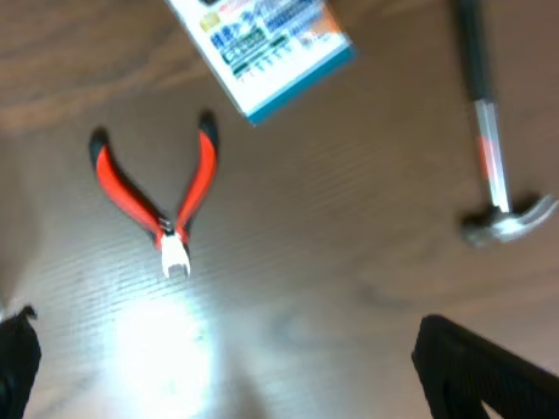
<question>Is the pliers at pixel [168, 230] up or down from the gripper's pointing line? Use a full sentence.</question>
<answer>In the gripper's own frame, pointing straight at the pliers at pixel [168, 230] requires the gripper to move down.</answer>
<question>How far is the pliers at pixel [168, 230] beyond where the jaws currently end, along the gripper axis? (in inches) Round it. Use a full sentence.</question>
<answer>The approach-axis offset between the TCP and the pliers at pixel [168, 230] is 7 inches.</answer>
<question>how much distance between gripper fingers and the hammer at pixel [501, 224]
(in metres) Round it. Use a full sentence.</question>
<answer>The hammer at pixel [501, 224] sits 0.28 metres from the gripper's fingertips.</answer>
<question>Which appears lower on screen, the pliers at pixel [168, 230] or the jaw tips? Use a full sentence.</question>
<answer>In the picture, the jaw tips appear lower than the pliers at pixel [168, 230].</answer>
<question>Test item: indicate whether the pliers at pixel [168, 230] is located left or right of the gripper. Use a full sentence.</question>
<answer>Horizontally, the pliers at pixel [168, 230] is offset from the gripper to the left.</answer>
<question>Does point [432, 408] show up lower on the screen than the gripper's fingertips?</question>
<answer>Yes.</answer>
